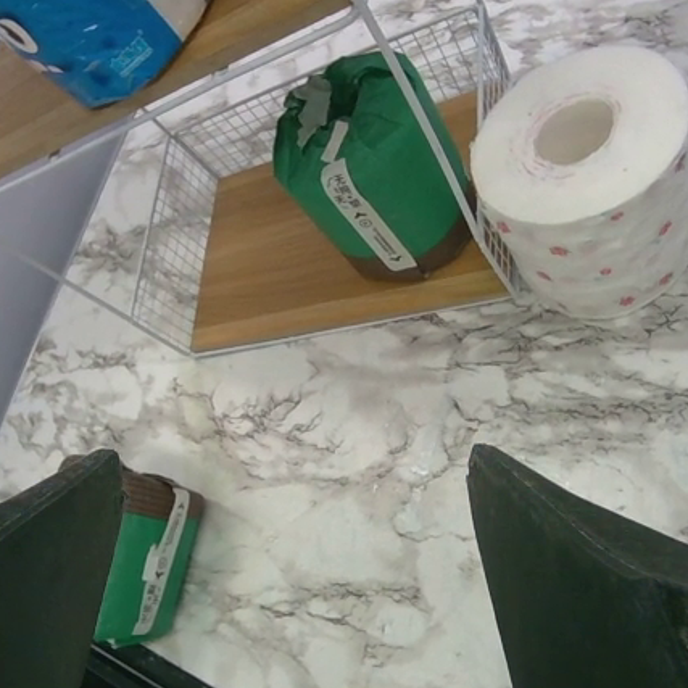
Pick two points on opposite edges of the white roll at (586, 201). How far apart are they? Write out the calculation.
Real size: about 15.3 cm
Opposite edges: (573, 56), (597, 317)
Size in the image = sqrt((597 - 573)^2 + (317 - 56)^2) = 262 px
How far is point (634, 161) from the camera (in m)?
0.31
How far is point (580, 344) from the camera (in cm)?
40.8
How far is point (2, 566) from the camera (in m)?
0.09
